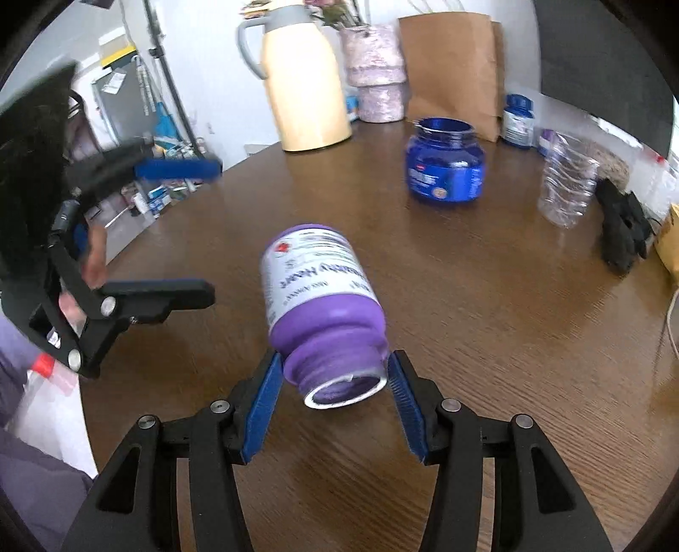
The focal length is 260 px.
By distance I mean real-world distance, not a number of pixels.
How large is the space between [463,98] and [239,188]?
1.431 ft

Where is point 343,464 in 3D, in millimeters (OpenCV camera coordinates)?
(4, 98, 121)

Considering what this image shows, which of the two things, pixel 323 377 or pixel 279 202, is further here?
pixel 279 202

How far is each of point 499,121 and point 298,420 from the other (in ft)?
1.79

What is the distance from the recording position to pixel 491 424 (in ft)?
0.22

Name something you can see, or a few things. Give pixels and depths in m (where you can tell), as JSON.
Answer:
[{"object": "purple bottle", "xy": [321, 297], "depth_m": 0.116}, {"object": "blue jar", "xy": [444, 164], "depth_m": 0.210}, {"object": "round wooden table", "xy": [488, 319], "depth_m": 0.161}, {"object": "cream jug", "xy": [304, 81], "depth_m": 0.328}, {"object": "crinkled clear bottle", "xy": [567, 178]}]

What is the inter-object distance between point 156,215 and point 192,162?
259.2 cm

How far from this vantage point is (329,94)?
14.10 inches

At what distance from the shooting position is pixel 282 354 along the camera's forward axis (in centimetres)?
11.9

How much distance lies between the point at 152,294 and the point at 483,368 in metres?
0.18

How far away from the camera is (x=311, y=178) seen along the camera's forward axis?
343 millimetres

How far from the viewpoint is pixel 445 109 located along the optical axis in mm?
395

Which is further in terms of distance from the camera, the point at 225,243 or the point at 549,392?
the point at 225,243

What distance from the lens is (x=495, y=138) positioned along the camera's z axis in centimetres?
36.1

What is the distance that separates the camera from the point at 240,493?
114 mm

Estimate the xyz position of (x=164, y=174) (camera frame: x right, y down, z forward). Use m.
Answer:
(-0.106, -0.070, 0.124)

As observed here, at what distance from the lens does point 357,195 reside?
0.29 metres

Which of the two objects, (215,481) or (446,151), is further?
(446,151)
